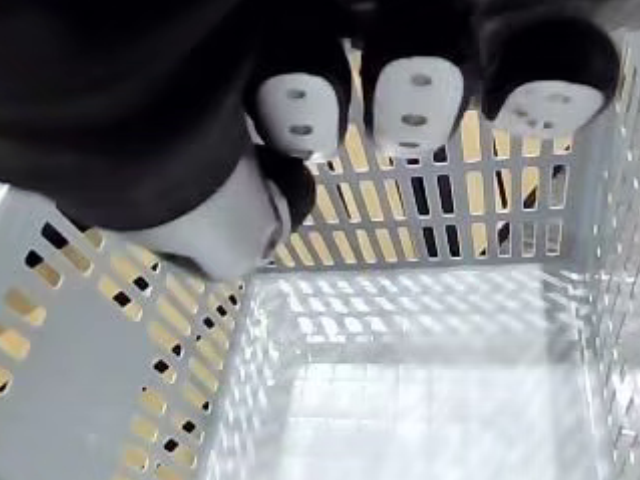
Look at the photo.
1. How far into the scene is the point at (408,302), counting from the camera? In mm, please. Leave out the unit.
395
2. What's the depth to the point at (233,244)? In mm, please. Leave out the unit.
97
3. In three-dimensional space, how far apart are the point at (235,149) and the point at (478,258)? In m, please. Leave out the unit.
0.33
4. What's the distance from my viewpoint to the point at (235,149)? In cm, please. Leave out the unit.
8
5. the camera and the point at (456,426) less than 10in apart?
no
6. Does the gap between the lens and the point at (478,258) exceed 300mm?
yes
